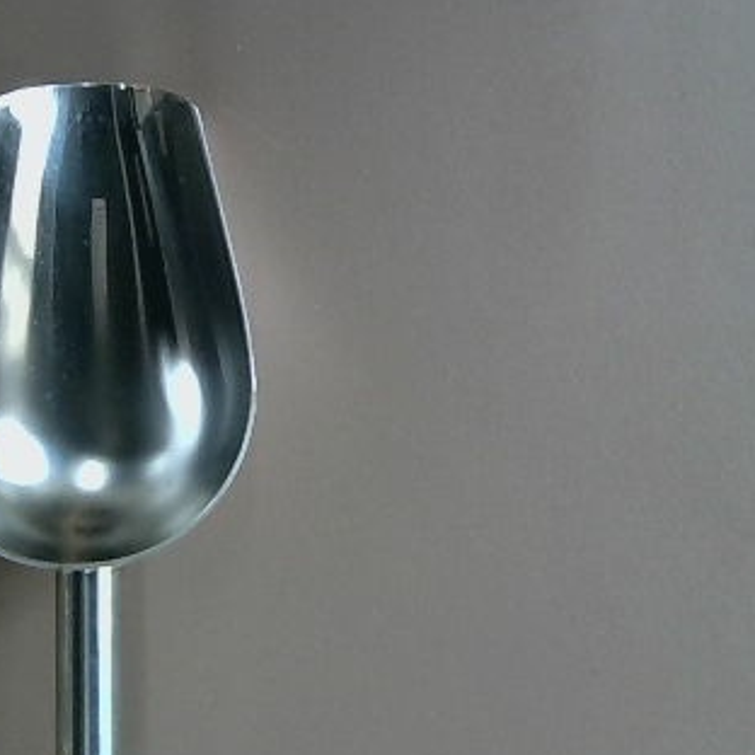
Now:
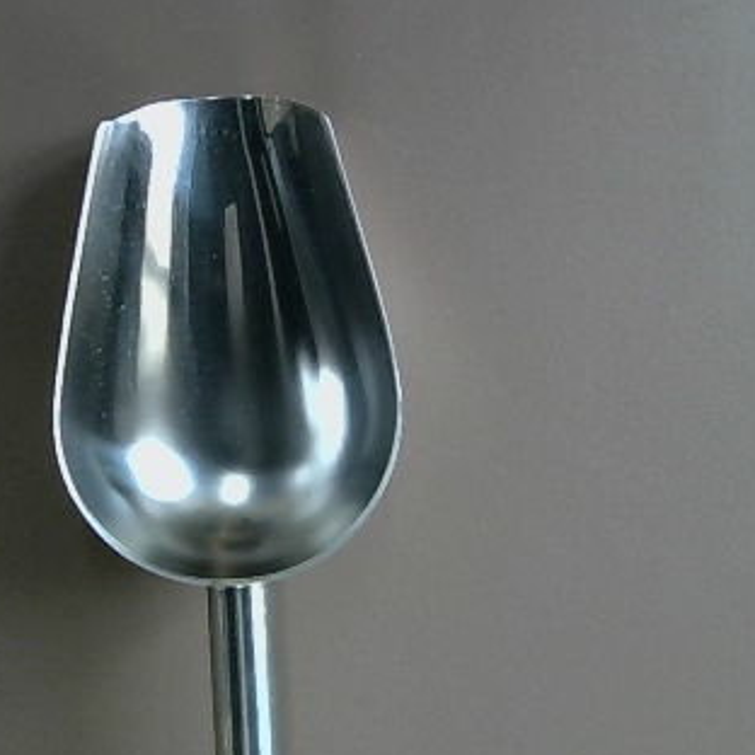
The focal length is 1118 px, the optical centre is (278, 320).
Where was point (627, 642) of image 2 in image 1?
[481, 638]
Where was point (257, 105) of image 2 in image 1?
[130, 94]
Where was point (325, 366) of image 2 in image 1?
[185, 356]
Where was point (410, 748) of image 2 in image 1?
[264, 739]
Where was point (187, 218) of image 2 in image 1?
[55, 204]
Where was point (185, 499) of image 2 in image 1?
[40, 484]
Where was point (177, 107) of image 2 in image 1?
[51, 92]
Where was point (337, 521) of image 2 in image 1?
[188, 509]
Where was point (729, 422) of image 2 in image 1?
[588, 424]
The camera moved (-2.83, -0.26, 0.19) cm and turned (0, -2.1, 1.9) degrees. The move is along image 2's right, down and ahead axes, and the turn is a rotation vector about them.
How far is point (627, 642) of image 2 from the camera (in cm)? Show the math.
Same point in image 1: (481, 638)
Lens distortion: small
Corrected for the turn = (481, 638) rotated by (0, 2.1, -1.9) degrees = (534, 633)
Parallax in x = 534 - 627 = -93 px
Pixels from centre = 534 - 278 = 256 px
Depth = (focal length * move right - pixels from centre * move ahead) / parallax = (1118 * (-2.83) - 256 * 0.19) / (-93) = (-3163.94 - 48.64) / (-93) = -3212.58 / (-93) = 34.5 cm
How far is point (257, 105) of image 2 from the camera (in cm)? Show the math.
Same point in image 1: (130, 94)
Lens distortion: small
Corrected for the turn = (130, 94) rotated by (0, 2.1, -1.9) degrees = (164, 99)
Parallax in x = 164 - 257 = -93 px
Pixels from centre = 164 - 278 = -114 px
Depth = (focal length * move right - pixels from centre * move ahead) / parallax = (1118 * (-2.83) - (-114) * 0.19) / (-93) = (-3163.94 - (-21.66)) / (-93) = -3142.28 / (-93) = 33.8 cm
